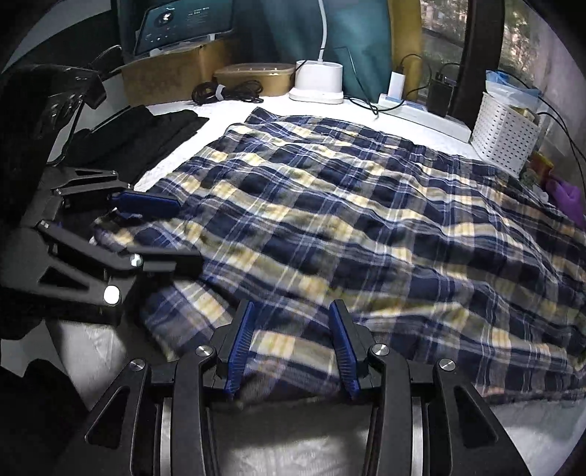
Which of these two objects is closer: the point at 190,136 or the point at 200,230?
the point at 200,230

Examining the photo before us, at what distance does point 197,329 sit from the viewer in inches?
4.02

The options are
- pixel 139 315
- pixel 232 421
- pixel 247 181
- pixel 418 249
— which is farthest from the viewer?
pixel 247 181

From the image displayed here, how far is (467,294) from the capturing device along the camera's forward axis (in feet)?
0.34

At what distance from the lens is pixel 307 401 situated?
0.300 ft

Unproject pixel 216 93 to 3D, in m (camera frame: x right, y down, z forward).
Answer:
(-0.145, -0.279, 0.356)

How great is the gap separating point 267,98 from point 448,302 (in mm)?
428

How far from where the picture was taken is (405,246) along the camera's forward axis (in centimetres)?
13.6

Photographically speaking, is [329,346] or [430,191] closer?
[329,346]

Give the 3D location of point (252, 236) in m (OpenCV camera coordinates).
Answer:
(-0.026, -0.001, 0.147)

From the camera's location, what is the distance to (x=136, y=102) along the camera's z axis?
40.8cm

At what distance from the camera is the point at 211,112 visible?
329mm

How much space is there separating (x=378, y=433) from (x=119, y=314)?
10.5 centimetres

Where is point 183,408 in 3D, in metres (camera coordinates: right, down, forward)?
(-0.030, 0.045, 0.043)

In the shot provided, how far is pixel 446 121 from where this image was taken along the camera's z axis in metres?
0.30

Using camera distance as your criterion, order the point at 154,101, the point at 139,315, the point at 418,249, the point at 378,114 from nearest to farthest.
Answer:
the point at 139,315 → the point at 418,249 → the point at 378,114 → the point at 154,101

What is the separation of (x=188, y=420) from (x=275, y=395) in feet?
0.18

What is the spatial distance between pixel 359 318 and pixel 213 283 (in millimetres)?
84

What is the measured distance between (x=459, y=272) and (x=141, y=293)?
202 millimetres

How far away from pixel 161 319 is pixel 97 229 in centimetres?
10.5

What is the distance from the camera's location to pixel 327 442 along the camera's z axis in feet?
0.26

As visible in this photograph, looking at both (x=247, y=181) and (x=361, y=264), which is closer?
(x=361, y=264)

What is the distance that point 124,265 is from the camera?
88 mm
